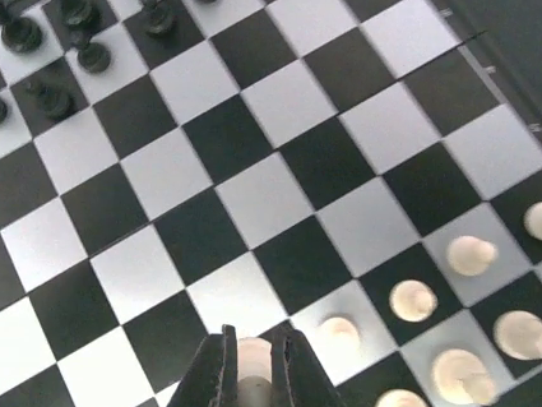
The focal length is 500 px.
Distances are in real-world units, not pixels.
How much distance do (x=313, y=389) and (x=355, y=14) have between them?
19.9 centimetres

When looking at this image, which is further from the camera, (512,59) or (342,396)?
(512,59)

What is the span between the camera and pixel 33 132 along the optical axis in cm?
22.6

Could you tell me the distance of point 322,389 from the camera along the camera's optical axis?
69 mm

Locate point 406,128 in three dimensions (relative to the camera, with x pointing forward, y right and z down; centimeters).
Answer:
(21.9, 5.8, -3.3)

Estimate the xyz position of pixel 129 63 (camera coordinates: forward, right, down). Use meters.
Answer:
(0.230, -0.067, -0.066)

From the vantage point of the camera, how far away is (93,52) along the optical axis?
0.227m

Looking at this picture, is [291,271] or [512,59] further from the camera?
[512,59]

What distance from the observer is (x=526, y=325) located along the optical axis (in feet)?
0.625

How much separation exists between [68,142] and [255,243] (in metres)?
0.099

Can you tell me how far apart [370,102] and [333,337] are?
0.101 metres

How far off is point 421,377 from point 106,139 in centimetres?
16.6

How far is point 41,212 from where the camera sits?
21.8 cm

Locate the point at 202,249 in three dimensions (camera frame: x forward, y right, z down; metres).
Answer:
(0.212, -0.029, 0.019)

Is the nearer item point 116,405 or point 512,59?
point 116,405

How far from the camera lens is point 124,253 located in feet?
0.700

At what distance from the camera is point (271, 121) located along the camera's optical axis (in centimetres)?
22.1

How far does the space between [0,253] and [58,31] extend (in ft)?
0.360

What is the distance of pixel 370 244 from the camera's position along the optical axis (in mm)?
210

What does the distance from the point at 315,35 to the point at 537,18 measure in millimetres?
109

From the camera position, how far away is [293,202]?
8.43 inches
